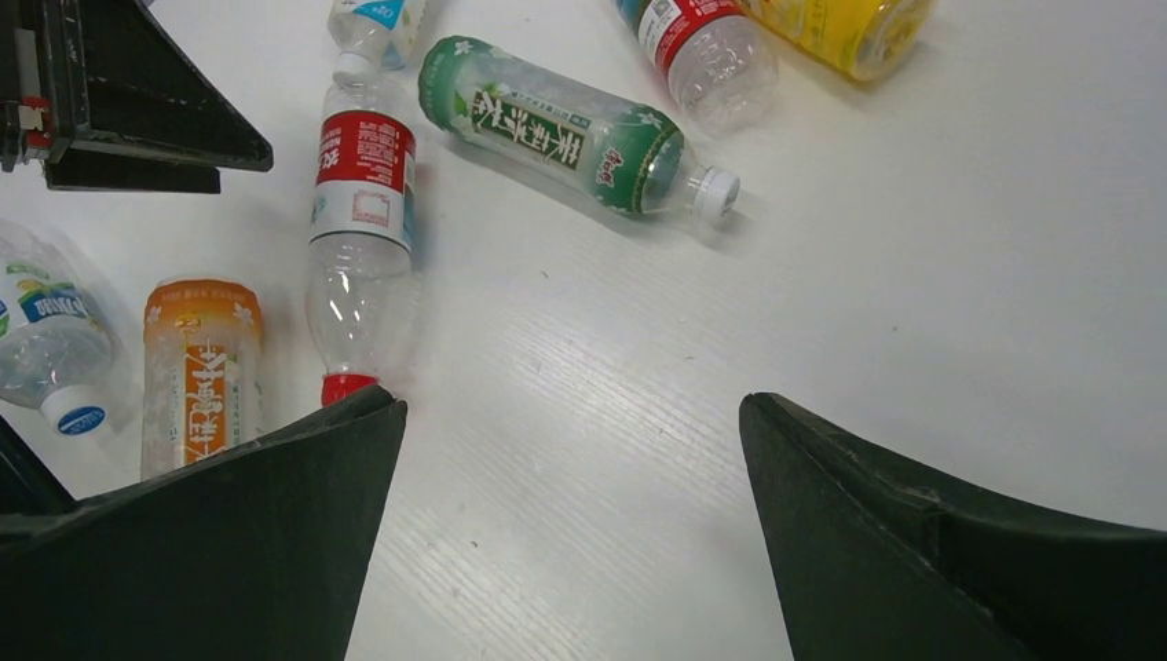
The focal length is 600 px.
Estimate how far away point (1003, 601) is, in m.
0.058
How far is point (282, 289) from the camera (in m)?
0.424
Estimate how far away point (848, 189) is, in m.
0.367
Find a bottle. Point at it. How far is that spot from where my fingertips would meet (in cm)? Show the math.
Where the fingertips would meet: pixel (569, 400), depth ~ 14.9 cm
Bottle: pixel (585, 137), depth ~ 34.4 cm
Forward = object depth - fingertip depth = 34.4 - 14.9 = 19.5 cm
Right of the fingertips ~ 0.6 cm
Down from the fingertips ~ -12.9 cm
Straight-line distance = sqrt(forward**2 + right**2 + down**2) = sqrt(19.5**2 + 0.6**2 + (-12.9)**2) = 23.4 cm
